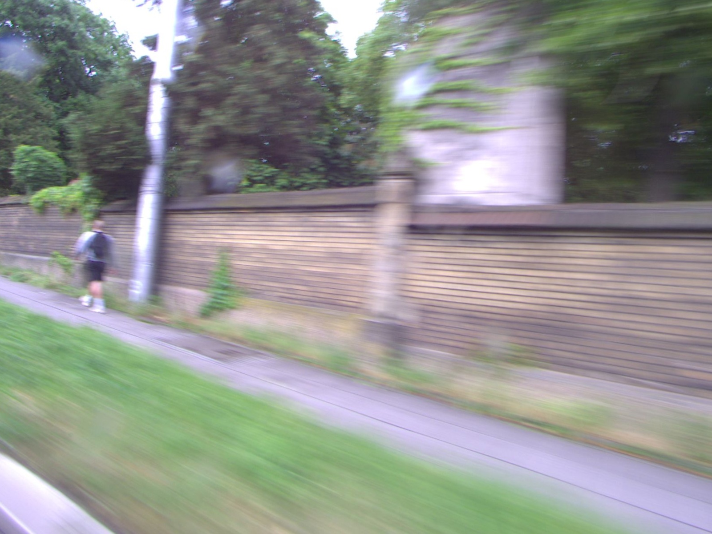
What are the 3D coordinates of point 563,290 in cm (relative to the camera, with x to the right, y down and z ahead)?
(234, 25, 498)

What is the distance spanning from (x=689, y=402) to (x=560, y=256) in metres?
1.83

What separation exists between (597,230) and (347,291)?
3404 mm

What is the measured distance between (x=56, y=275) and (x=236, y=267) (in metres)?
7.42

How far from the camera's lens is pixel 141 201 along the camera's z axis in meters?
9.22

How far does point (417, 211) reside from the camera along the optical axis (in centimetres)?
626

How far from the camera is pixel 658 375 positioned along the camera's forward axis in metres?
4.45

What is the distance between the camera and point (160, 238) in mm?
9540

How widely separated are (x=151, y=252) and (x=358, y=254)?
16.4 ft

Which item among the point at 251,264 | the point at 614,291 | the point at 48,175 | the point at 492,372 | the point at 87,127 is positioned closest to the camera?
the point at 614,291

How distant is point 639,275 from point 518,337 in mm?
1408

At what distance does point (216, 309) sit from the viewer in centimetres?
822

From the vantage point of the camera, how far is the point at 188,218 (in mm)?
9045

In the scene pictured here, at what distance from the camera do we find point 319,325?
6.84 metres

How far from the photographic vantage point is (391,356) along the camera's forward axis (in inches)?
231

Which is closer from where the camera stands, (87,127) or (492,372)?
(492,372)

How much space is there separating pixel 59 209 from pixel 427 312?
1132cm

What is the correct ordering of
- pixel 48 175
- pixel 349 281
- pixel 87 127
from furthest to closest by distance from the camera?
pixel 48 175 > pixel 87 127 > pixel 349 281

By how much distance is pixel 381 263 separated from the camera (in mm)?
6123

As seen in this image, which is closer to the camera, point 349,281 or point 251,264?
point 349,281

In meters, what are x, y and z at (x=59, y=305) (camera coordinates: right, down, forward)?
(-6.02, 0.76, 8.84)

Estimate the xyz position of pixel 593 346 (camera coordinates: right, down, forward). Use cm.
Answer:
(259, 84, 478)

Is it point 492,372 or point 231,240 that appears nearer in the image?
point 492,372
